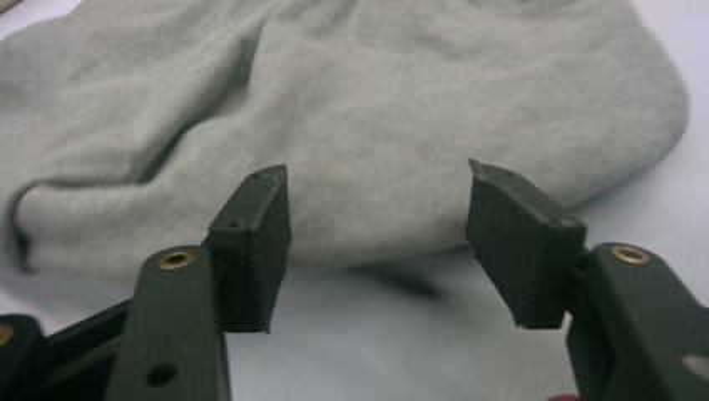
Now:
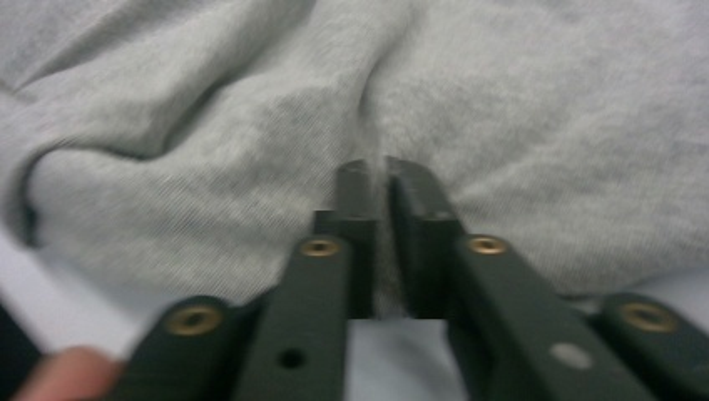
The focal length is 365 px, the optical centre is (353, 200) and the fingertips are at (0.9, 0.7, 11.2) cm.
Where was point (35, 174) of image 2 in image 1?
[21, 210]
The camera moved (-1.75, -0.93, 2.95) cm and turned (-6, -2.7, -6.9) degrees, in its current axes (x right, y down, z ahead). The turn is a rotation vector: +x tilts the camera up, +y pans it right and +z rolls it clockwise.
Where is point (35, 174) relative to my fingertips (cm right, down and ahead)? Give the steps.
In image 1: (21, 210)
Lens distortion: too large to triangulate
Depth ≈ 11.6 cm
Right of the camera = (x - centre x) · depth / focal length = (35 - 353) · 11.6 / 365 = -10.1 cm
Down from the camera = (y - centre y) · depth / focal length = (174 - 200) · 11.6 / 365 = -0.8 cm
From the fingertips = (right, down, depth) - fingertips = (-10.1, -0.8, 11.6) - (0.9, 0.7, 11.2) = (-11.0, -1.5, 0.4) cm
Is that point where the fingertips would close? no
